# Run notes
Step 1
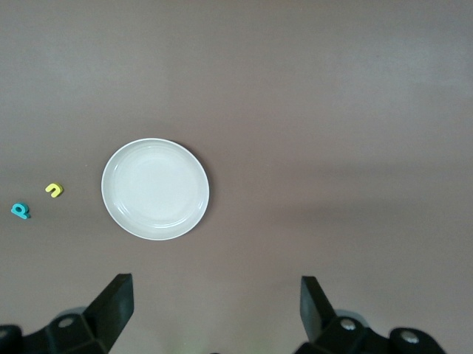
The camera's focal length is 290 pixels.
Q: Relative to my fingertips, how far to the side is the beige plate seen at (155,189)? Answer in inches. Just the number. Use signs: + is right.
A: -5.7
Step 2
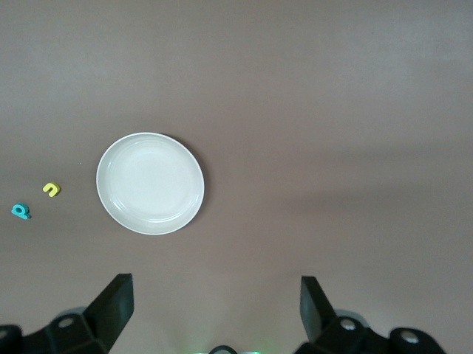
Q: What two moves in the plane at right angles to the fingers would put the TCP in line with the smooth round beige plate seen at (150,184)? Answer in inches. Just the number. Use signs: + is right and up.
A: (-6.1, 0.2)
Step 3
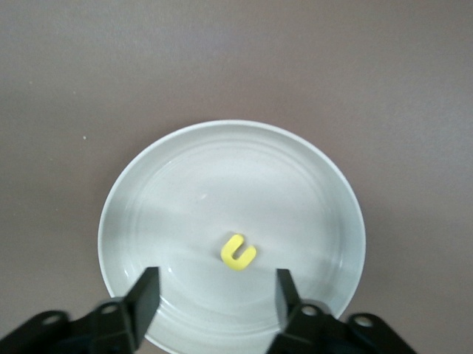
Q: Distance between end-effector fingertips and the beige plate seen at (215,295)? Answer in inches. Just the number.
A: 3.5
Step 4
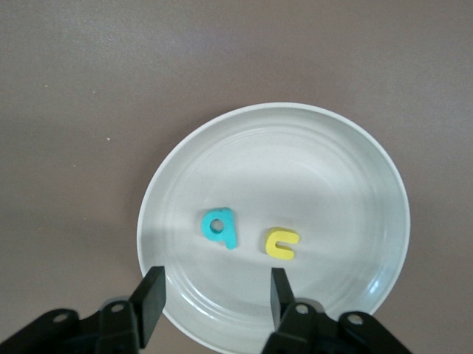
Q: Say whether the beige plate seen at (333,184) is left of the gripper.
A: no
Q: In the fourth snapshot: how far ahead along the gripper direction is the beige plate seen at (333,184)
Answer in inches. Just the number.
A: 2.4
